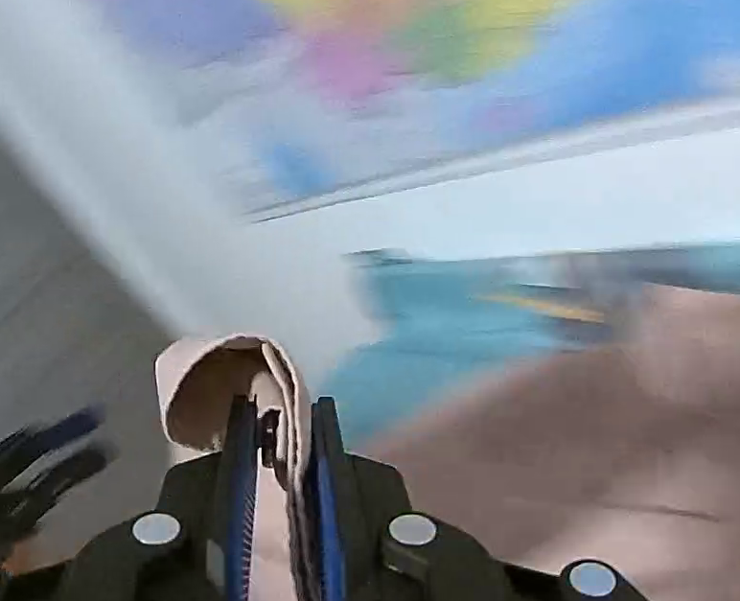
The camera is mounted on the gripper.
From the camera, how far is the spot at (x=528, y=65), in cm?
35.0 cm
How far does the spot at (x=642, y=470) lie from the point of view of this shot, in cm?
33.2 cm
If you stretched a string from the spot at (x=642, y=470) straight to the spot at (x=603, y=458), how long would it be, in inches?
1.3 in
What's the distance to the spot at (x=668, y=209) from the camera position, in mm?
367 mm
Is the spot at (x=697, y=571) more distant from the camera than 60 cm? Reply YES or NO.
NO
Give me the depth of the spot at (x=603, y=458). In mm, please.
358 mm
